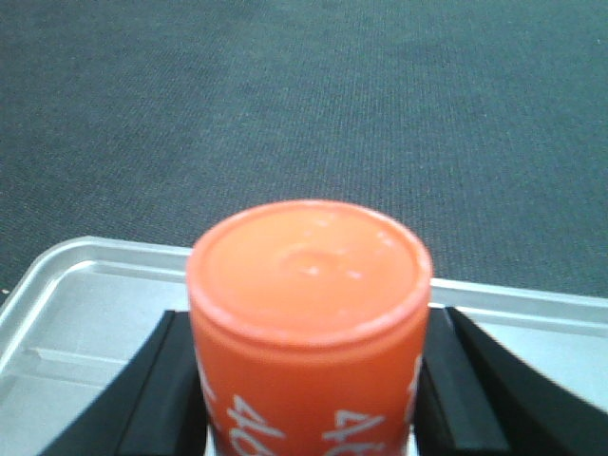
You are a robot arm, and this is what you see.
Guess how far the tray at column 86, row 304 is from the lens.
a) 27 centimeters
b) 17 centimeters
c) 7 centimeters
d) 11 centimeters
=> b)
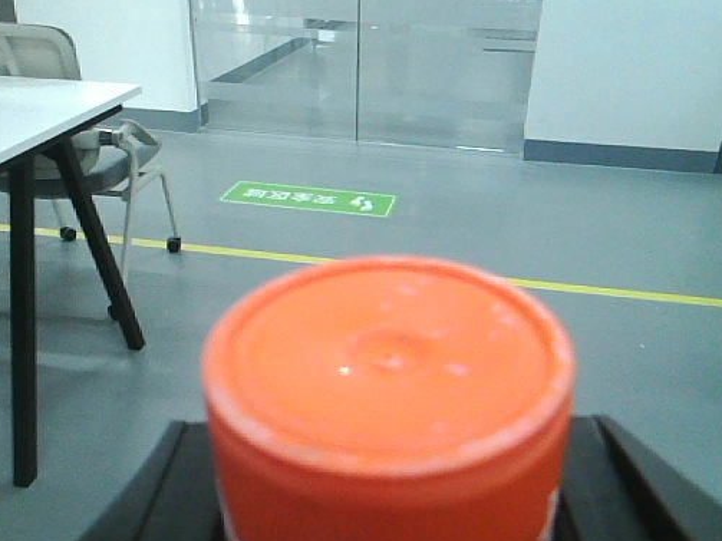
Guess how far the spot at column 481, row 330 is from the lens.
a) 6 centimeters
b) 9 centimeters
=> b)
